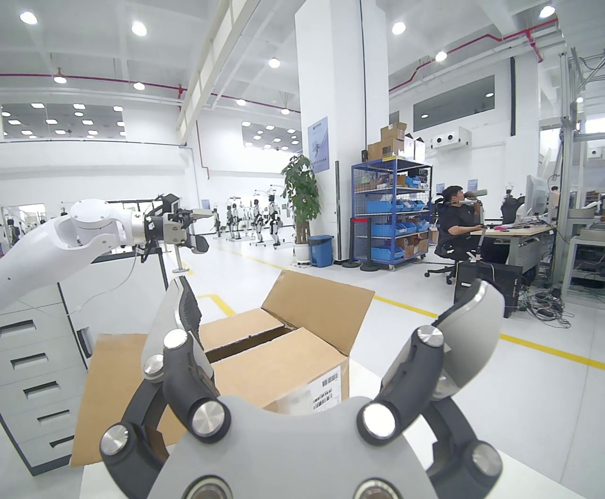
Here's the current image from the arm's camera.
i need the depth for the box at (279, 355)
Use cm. 37.9 centimeters
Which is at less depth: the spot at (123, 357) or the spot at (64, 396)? the spot at (123, 357)
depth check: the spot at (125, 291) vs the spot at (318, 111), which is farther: the spot at (318, 111)
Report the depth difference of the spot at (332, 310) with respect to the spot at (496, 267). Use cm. -155.9 centimeters
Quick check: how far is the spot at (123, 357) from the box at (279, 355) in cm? 27.6 centimeters
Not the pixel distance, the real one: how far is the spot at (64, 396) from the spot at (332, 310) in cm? 118.6 centimeters
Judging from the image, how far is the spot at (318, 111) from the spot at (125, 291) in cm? 291.0 centimeters
